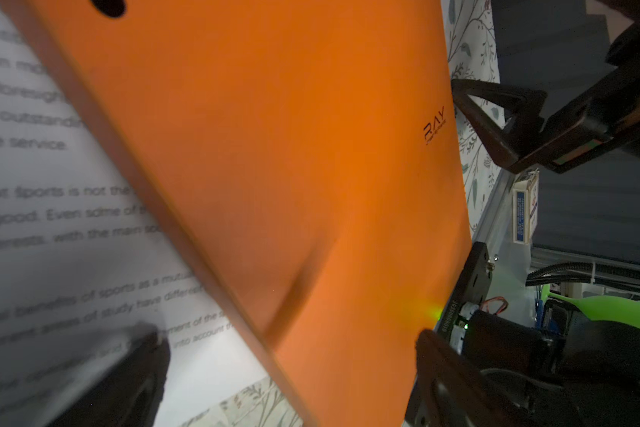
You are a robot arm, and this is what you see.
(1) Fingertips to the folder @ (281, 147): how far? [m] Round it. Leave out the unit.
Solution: 0.07
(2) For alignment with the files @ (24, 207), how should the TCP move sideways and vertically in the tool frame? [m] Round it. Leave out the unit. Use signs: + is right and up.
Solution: [-0.07, 0.05]
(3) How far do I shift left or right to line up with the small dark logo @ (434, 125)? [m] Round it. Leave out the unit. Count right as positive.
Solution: 0.11
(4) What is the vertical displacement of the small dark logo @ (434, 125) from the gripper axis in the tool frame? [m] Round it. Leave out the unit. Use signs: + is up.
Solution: 0.04
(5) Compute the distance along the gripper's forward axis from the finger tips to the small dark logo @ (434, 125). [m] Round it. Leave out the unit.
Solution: 0.14
